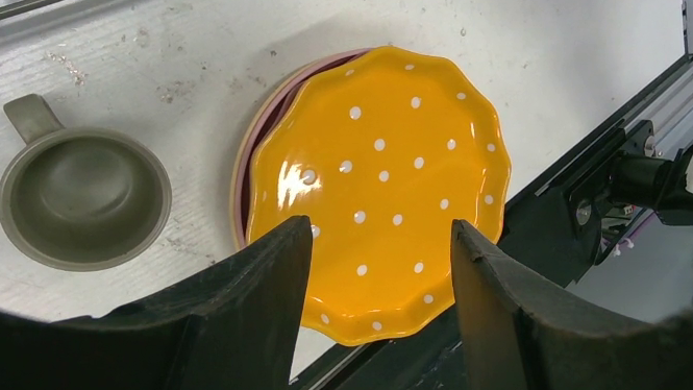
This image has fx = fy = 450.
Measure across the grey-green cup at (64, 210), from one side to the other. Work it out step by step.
Actual size ~ 6.4 cm
Edges: (41, 263), (101, 129)
Apparent size = sqrt((101 - 41)**2 + (263 - 129)**2) = 147 px
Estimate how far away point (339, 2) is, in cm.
31.7
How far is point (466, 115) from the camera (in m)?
0.325
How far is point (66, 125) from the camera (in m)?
0.236
